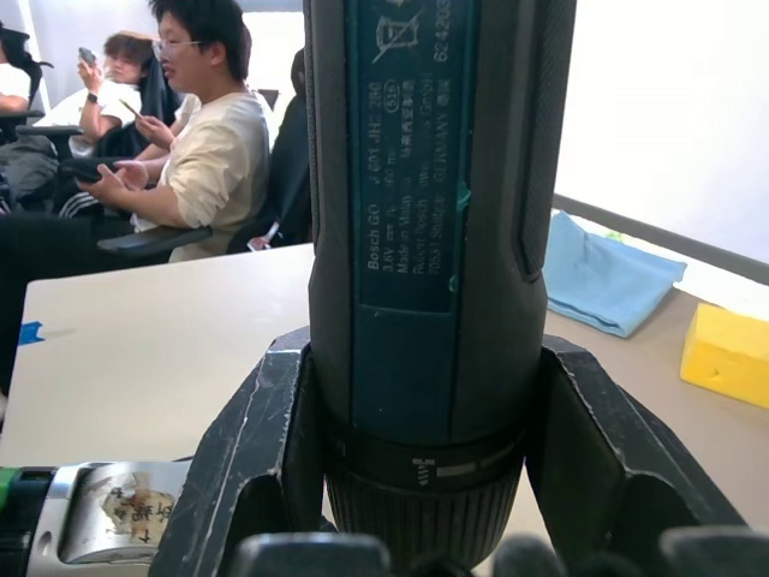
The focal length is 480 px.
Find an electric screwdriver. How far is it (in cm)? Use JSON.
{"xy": [436, 96], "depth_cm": 5.6}
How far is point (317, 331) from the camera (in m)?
0.072
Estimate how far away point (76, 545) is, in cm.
19.1
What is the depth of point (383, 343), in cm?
6.5
